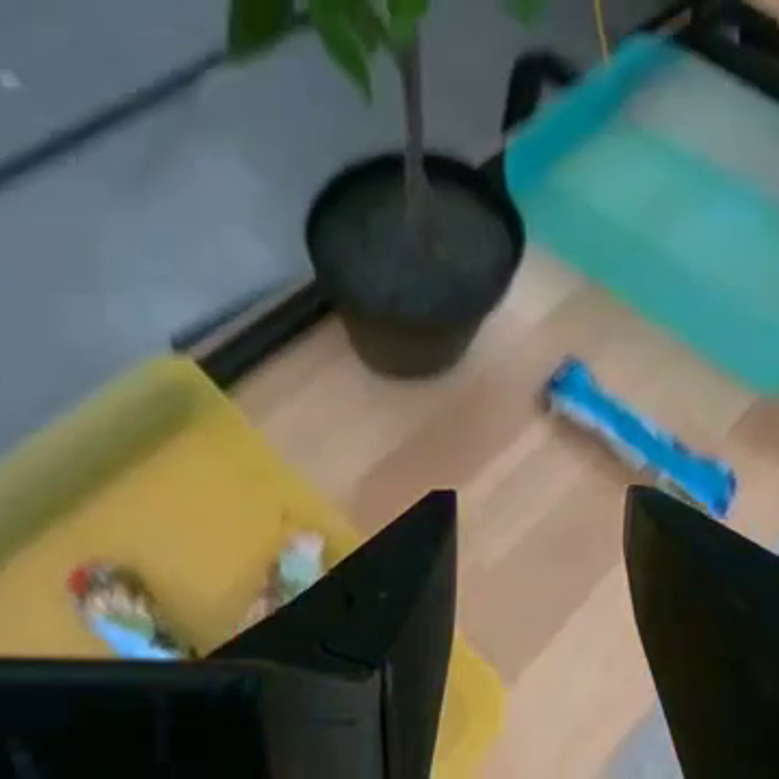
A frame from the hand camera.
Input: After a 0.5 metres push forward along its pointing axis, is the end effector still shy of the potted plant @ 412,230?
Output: no
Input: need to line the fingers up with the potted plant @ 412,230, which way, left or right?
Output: The potted plant @ 412,230 lies to the gripper's left.
